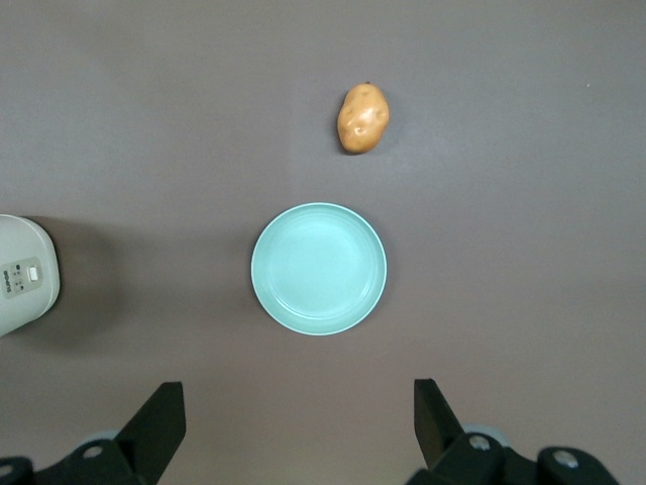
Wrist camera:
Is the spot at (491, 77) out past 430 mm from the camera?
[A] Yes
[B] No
[A] Yes

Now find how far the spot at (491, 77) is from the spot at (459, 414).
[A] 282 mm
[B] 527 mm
[B] 527 mm

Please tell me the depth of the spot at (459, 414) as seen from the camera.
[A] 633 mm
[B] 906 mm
[A] 633 mm

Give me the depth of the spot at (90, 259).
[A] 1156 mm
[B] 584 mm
[B] 584 mm

